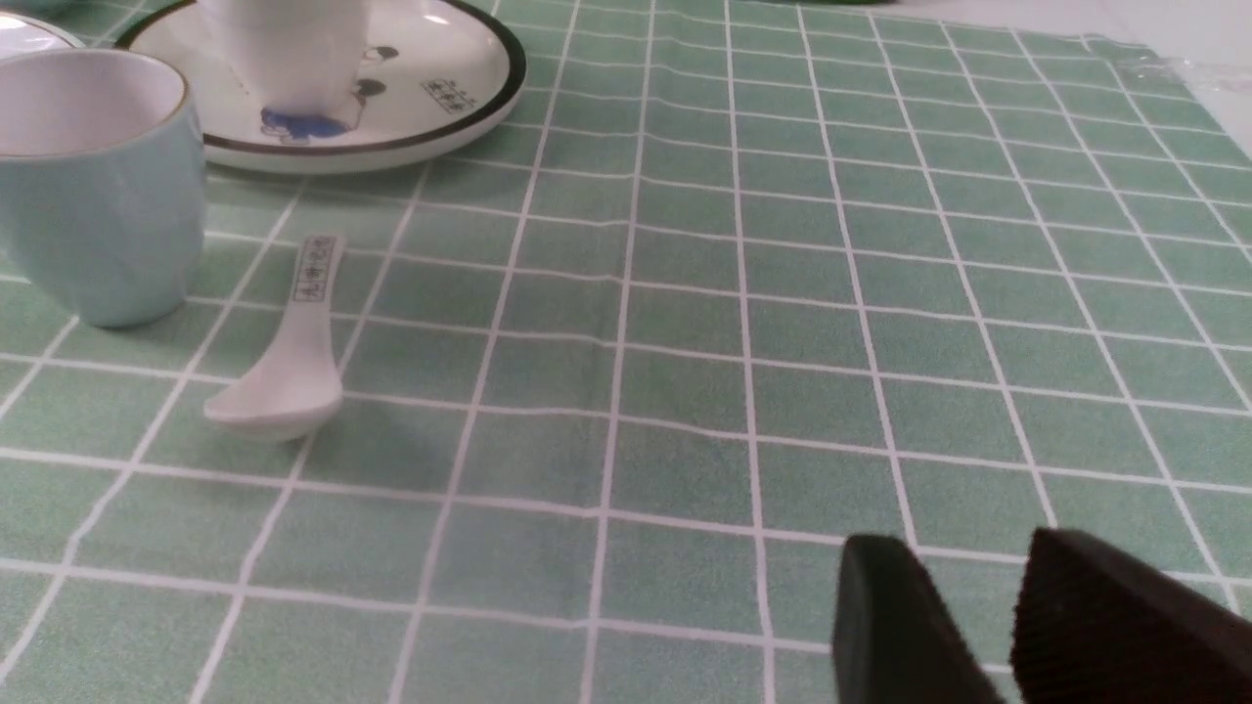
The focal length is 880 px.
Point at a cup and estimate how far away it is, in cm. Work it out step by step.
Position in the image: (106, 91)
Edges: (103, 49), (103, 327)
Apparent size = 327 − 49 = 278 px
True size ≈ 9.3 cm
Distance = focal length × true size ÷ apparent size = 880 × 9.3 ÷ 278 = 29.4 cm
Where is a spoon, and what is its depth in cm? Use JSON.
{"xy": [285, 399], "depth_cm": 27.1}
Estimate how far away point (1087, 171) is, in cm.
45.5
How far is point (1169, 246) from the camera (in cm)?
40.8
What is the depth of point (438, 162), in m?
0.408
